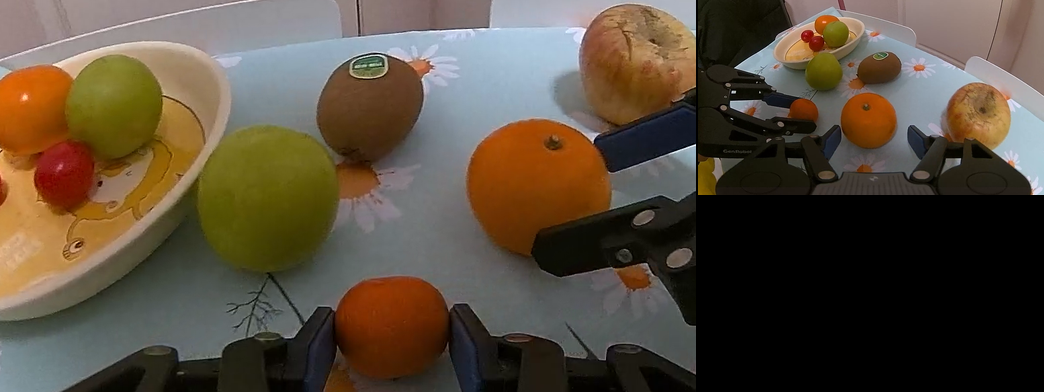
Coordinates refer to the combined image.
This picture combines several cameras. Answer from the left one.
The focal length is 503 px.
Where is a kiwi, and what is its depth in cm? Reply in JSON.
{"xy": [371, 106], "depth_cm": 22.0}
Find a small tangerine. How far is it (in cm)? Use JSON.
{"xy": [392, 326], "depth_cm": 13.5}
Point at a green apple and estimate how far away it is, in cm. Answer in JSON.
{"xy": [267, 198], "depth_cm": 16.4}
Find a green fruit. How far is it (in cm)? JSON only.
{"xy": [113, 106], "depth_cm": 20.7}
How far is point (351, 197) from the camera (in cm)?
22.2
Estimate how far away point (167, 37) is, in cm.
29.3
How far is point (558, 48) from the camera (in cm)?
31.7
